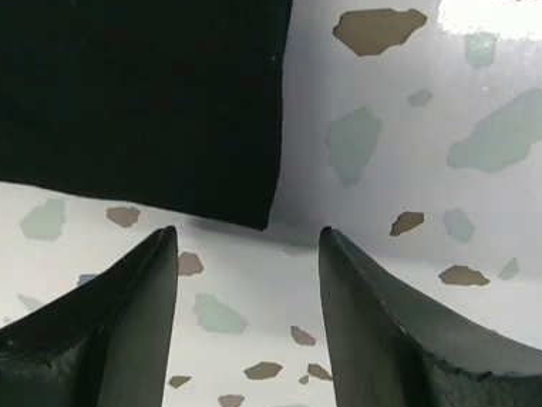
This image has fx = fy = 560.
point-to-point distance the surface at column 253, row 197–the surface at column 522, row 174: 0.07 meters.
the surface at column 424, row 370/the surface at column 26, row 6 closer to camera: The surface at column 424, row 370.
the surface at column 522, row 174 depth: 0.14 meters.
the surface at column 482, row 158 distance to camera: 0.14 meters.
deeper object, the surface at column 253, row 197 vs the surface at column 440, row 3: The surface at column 253, row 197.
